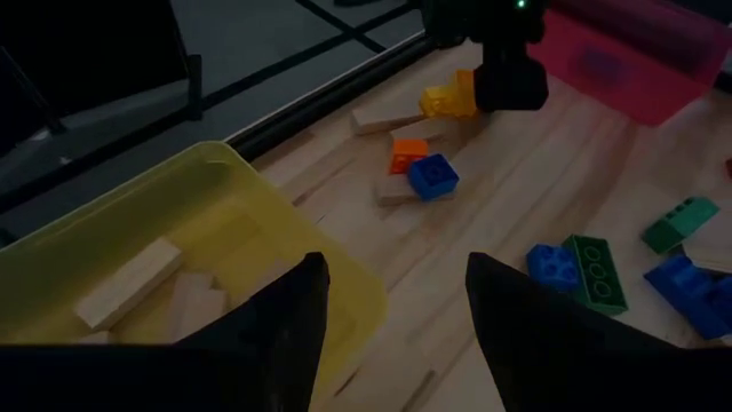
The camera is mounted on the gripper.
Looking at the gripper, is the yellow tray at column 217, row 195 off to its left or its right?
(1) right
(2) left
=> (2)
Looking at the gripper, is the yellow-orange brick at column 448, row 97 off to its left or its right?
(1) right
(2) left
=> (1)
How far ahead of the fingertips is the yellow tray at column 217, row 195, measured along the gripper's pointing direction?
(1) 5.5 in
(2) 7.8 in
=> (2)
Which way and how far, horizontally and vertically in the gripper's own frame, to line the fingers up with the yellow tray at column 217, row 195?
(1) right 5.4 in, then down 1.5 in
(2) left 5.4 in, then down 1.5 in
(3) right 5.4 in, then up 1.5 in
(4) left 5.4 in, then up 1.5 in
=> (2)
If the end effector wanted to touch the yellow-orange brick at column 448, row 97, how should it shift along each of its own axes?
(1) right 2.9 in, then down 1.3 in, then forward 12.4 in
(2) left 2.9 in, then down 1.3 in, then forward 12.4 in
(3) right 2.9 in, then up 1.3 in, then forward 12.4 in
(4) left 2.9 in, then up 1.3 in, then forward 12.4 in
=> (3)
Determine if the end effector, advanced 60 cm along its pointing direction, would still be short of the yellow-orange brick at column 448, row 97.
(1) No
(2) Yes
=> (1)
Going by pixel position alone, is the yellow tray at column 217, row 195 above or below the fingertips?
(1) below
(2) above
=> (2)
